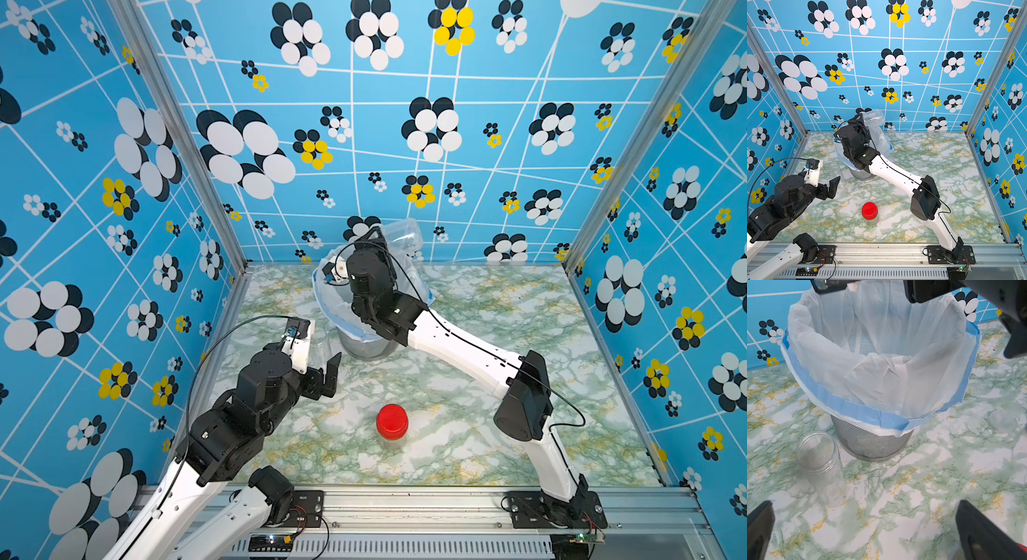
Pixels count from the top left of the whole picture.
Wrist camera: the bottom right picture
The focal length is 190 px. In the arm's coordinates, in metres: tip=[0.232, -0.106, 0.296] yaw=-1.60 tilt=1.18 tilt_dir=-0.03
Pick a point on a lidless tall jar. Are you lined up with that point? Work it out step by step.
Lidless tall jar: pixel (820, 467)
Where the gripper would land if it went straight down: (860, 556)
Error right in the picture ≈ -0.048 m
Error up in the picture ≈ 0.071 m
Picture right, in the arm's axes = (cos(yaw), sin(yaw)) = (cos(-1.60), sin(-1.60)) = (-0.029, -1.000)
Picture up, in the arm's axes = (-sin(yaw), cos(yaw)) = (1.000, -0.029)
Move = error right × picture right + error up × picture up = -0.048 × (-0.029, -1.000) + 0.071 × (1.000, -0.029) = (0.072, 0.046) m
Goal = tip + move = (0.232, -0.106) + (0.072, 0.046) = (0.304, -0.060) m
Length of the move = √(0.072² + 0.046²) = 0.085 m
Lined up (within 0.02 m)? 0.085 ≥ 0.02, so no
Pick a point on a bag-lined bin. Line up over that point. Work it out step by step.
Bag-lined bin: pixel (862, 409)
Where the gripper would land if it went straight down: (860, 556)
Error right in the picture ≈ 0.003 m
Error up in the picture ≈ 0.131 m
Picture right, in the arm's axes = (cos(yaw), sin(yaw)) = (cos(-1.60), sin(-1.60)) = (-0.029, -1.000)
Picture up, in the arm's axes = (-sin(yaw), cos(yaw)) = (1.000, -0.029)
Move = error right × picture right + error up × picture up = 0.003 × (-0.029, -1.000) + 0.131 × (1.000, -0.029) = (0.131, -0.007) m
Goal = tip + move = (0.232, -0.106) + (0.131, -0.007) = (0.363, -0.113) m
Length of the move = √(0.131² + (-0.007)²) = 0.131 m
Lined up before moving (within 0.02 m)? 0.131 ≥ 0.02, so no
